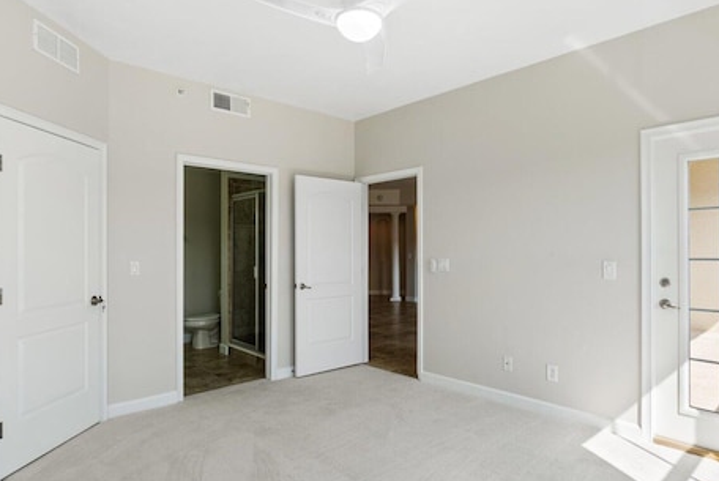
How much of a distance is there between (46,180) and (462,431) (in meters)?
3.29

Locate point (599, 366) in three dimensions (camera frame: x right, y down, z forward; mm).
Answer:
(1737, 910, 3217)

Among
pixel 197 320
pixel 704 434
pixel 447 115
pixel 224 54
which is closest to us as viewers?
pixel 704 434

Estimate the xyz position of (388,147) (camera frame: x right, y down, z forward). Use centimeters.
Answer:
(32, -99, 484)

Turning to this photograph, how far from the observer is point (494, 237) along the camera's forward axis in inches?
152

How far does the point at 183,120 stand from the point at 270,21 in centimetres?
145

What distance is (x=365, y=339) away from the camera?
513 cm

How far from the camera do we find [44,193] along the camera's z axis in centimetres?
298

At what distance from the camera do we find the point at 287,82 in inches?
160

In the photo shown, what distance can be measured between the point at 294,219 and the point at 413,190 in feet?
18.8

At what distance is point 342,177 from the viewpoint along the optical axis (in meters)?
5.16

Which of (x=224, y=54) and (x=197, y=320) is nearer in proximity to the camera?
(x=224, y=54)

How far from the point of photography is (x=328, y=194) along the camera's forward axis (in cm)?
485

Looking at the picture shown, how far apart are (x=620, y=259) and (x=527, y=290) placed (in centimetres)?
74

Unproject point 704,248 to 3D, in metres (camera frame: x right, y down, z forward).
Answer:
(2.19, 0.05, 2.82)

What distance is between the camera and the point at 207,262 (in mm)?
6356

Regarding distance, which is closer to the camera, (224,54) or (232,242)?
(224,54)

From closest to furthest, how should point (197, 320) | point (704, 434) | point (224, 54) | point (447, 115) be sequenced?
1. point (704, 434)
2. point (224, 54)
3. point (447, 115)
4. point (197, 320)

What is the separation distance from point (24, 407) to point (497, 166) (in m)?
3.78

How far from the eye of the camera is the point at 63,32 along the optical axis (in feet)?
10.2

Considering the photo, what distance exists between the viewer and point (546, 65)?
11.6 feet

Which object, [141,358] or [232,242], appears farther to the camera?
[232,242]

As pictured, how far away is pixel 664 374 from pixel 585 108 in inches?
75.9
